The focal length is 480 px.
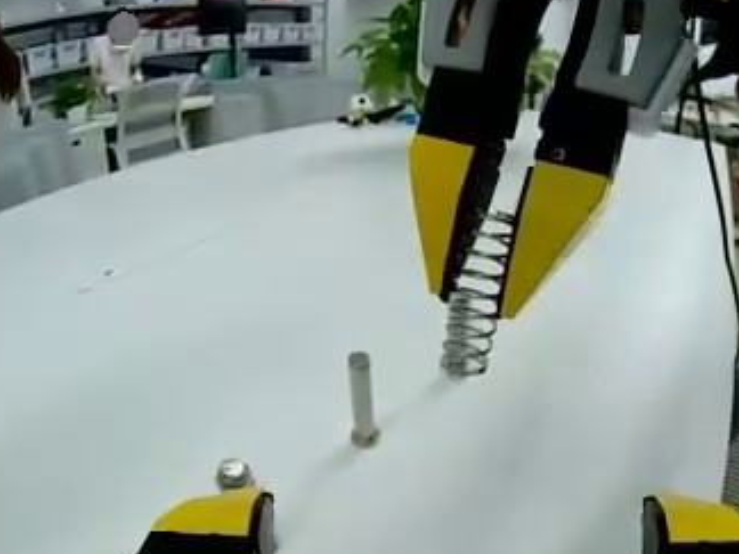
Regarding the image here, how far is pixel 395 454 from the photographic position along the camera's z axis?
25.8 centimetres

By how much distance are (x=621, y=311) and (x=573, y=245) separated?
307 mm

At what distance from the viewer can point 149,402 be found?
1.000 ft

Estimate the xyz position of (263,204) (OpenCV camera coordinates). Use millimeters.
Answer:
(-160, -106, 704)

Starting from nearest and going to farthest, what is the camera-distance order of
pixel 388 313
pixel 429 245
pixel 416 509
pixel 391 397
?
pixel 429 245
pixel 416 509
pixel 391 397
pixel 388 313

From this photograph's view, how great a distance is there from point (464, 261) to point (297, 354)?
0.23 meters

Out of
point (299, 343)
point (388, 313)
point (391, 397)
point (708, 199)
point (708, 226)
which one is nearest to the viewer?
point (391, 397)

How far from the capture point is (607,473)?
0.23 m

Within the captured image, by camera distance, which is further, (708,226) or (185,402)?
(708,226)

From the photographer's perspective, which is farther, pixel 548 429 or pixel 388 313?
pixel 388 313

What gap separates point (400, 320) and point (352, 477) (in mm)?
167

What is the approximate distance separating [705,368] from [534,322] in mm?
145

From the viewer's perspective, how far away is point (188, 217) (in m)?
0.67

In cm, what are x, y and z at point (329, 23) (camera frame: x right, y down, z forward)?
(-69.0, -346.6, 605.5)

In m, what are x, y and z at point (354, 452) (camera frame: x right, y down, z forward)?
(-0.011, 0.099, 0.262)

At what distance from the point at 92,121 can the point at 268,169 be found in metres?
2.47

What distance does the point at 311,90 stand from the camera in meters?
2.34

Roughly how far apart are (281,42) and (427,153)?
6443 millimetres

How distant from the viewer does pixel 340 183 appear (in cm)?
79.1

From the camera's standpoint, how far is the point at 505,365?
325 millimetres

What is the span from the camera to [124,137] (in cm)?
260.5

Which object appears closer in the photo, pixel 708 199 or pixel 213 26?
pixel 708 199

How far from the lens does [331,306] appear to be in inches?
16.34
